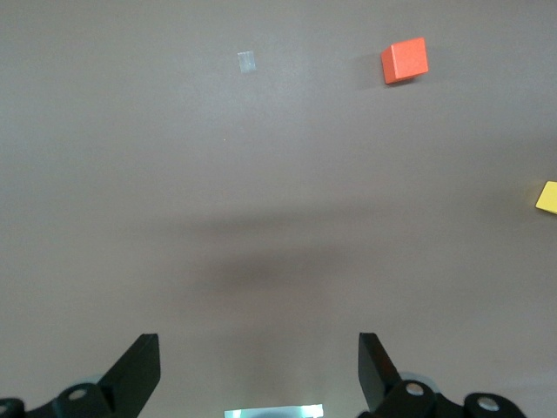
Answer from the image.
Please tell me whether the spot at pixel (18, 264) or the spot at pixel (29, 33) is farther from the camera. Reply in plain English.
The spot at pixel (18, 264) is more distant.
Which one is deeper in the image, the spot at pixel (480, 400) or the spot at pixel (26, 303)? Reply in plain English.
The spot at pixel (26, 303) lies farther out.
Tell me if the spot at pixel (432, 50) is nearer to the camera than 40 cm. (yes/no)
no
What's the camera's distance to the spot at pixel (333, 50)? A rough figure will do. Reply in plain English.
Close to 53 cm.
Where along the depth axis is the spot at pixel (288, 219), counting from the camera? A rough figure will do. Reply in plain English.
58 cm from the camera.
